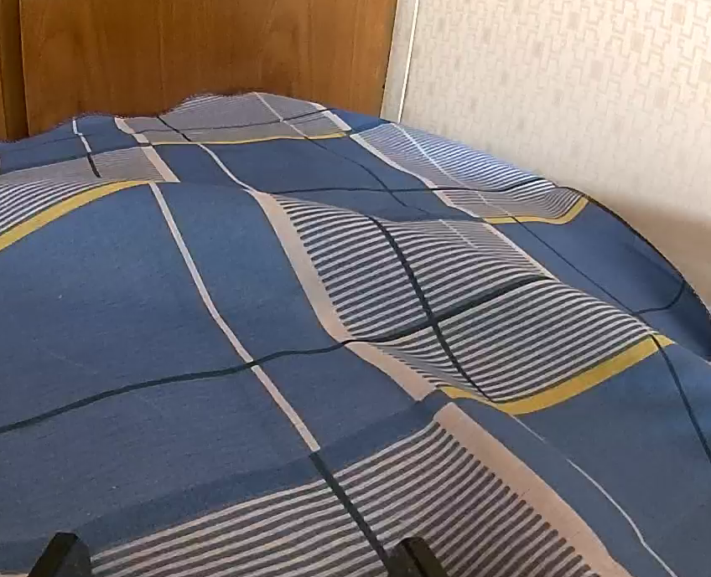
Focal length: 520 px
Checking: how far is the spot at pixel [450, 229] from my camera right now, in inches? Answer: Around 12 in.
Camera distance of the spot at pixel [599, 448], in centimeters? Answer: That's 17 cm.
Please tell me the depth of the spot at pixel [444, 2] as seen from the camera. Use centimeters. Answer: That's 49 cm.
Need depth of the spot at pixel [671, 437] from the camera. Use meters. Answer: Approximately 0.18 m.
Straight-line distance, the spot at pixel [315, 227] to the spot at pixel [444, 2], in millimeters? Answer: They're about 416 mm apart.
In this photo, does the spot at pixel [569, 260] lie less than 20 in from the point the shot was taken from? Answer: Yes.
